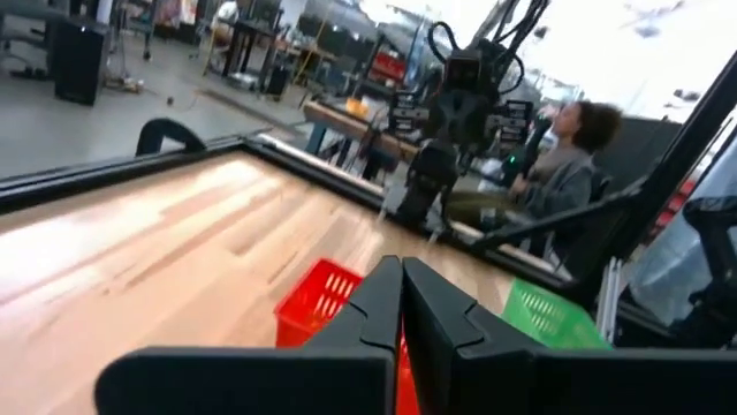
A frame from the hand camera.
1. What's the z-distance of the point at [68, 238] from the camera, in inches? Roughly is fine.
13 inches
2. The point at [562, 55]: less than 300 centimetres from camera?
No
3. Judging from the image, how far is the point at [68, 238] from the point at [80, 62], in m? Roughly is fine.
3.38 metres
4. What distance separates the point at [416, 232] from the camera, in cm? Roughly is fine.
73 centimetres
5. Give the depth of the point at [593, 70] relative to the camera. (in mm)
4206 millimetres
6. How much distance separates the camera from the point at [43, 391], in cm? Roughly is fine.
22 centimetres
